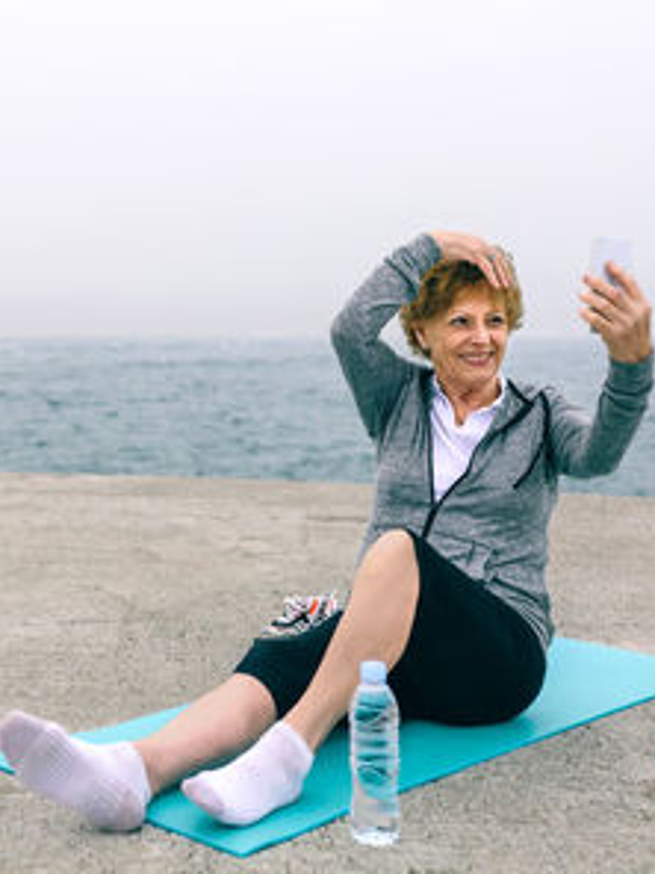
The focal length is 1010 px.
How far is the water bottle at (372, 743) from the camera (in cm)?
217.4
